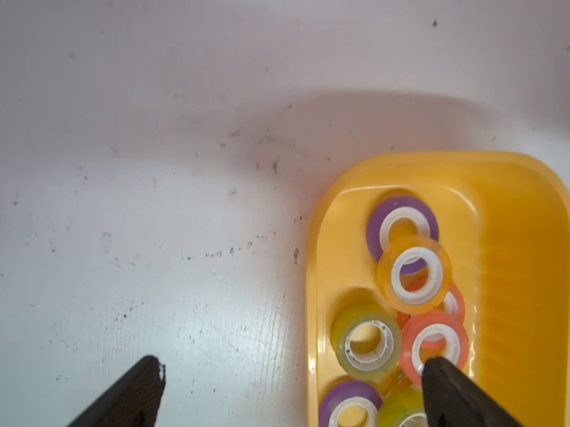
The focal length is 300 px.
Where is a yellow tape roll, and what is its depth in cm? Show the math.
Pixel: (369, 366)
Endpoints: (338, 362), (394, 320)
Size in pixels = sqrt((394 - 338)^2 + (362 - 320)^2) = 70 px
Physical size ≈ 4.9 cm
Depth = focal length * physical size / size in pixels = 300 * 4.9 / 70 = 21.0 cm
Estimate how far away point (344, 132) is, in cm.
21.8
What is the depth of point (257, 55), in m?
0.207
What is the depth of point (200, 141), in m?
0.205
